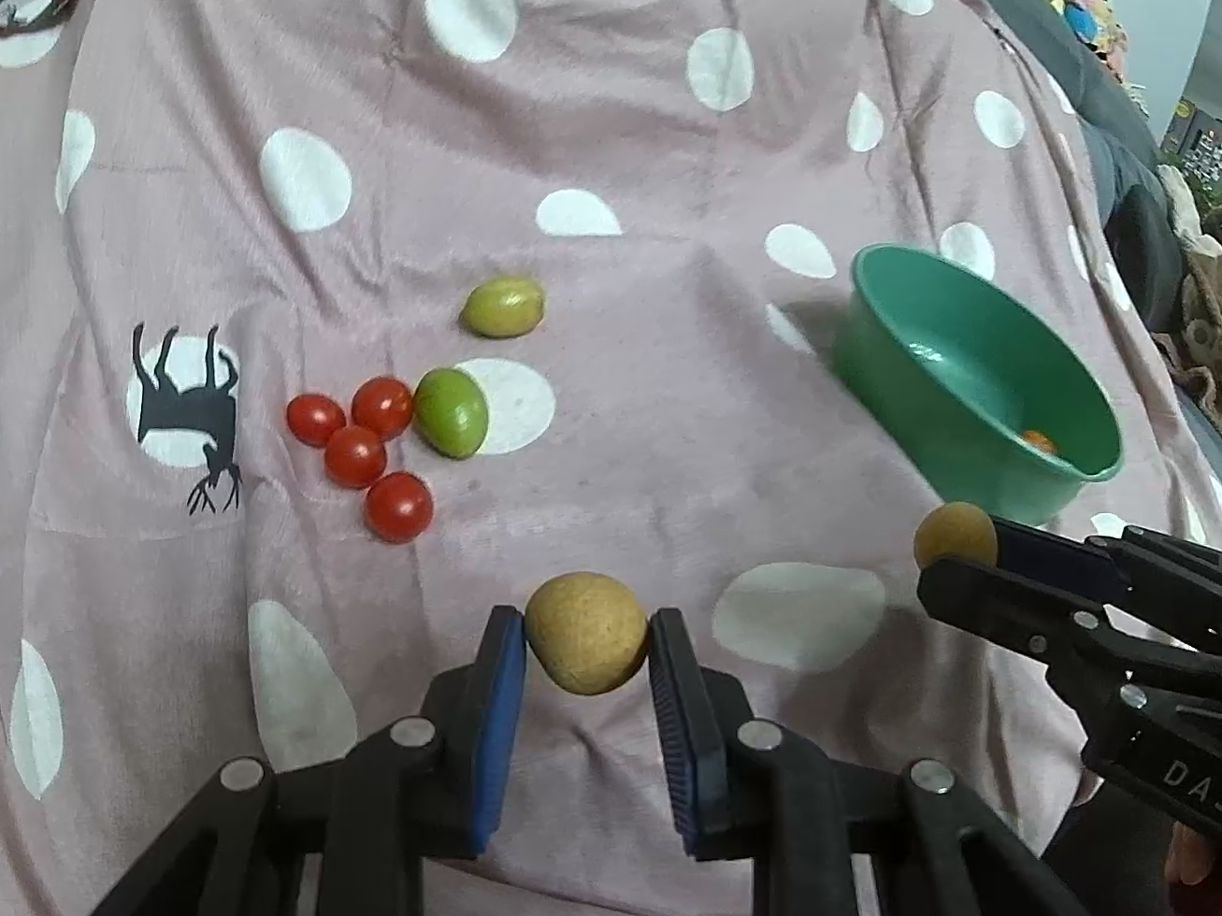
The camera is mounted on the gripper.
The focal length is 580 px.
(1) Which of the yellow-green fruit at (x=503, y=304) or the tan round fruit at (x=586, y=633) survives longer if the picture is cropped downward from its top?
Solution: the tan round fruit
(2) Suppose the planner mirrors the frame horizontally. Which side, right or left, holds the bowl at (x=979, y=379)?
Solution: left
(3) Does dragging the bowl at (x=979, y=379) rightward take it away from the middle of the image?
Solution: yes
